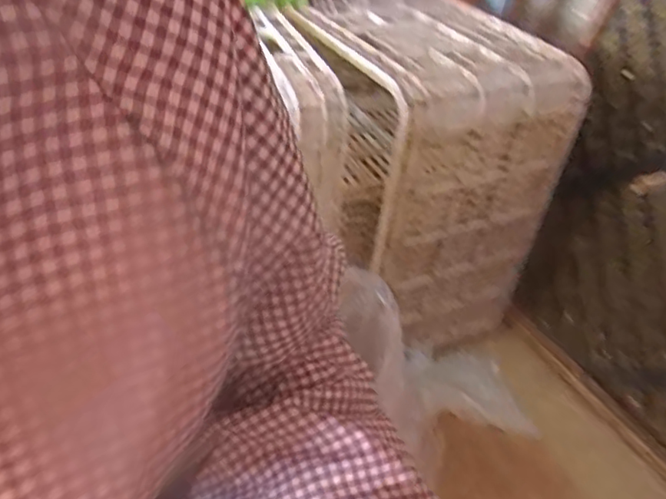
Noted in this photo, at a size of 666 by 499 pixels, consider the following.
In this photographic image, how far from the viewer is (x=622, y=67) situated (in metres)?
0.938

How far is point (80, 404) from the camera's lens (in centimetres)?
18.0

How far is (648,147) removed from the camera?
90.2 cm

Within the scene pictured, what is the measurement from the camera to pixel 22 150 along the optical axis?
0.476 ft

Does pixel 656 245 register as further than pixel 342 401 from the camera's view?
Yes

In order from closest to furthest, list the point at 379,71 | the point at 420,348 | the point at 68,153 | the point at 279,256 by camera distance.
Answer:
the point at 68,153 → the point at 279,256 → the point at 379,71 → the point at 420,348

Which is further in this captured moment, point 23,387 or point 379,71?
point 379,71

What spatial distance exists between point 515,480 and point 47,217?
0.820m

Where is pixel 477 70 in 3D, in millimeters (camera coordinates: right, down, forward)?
(172, -213, 701)

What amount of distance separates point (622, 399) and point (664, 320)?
0.136 meters

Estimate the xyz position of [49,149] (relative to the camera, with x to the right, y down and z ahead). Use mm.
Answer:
(-74, -26, 152)

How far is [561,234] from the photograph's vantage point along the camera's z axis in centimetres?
102.5

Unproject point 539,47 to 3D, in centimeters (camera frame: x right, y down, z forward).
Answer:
(28.0, -27.3, 80.2)

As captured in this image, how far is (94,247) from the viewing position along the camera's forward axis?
168 millimetres

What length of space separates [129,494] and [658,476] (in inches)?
33.77

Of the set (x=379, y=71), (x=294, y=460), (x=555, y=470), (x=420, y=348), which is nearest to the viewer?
(x=294, y=460)

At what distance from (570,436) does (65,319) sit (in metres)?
0.895

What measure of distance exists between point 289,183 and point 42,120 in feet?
0.363

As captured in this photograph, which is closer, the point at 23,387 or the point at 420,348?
the point at 23,387

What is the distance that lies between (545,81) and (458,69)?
0.153 m

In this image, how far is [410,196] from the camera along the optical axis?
2.343 ft

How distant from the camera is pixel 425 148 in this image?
0.686 metres

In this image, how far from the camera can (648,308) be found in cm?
90.4
